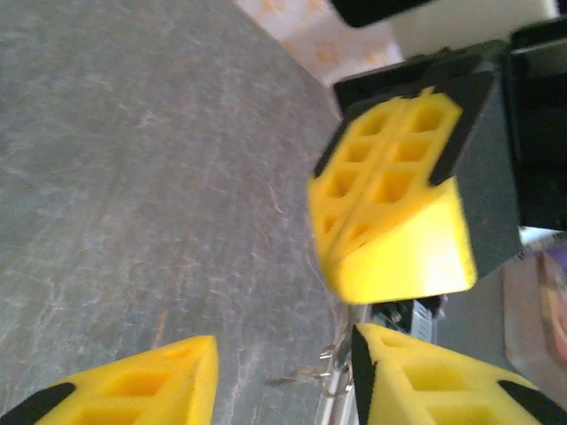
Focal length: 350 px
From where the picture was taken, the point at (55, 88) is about 36.0 cm away.
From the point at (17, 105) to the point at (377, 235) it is 38.2 cm.
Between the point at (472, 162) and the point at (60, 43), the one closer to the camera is the point at (472, 162).
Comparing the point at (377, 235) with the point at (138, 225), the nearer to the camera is the point at (377, 235).
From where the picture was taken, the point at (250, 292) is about 38.4 cm away.
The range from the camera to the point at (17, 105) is 33.0 cm.
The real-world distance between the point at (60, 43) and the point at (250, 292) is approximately 35.1 cm.
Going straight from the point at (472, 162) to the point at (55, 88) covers 40.9 cm.
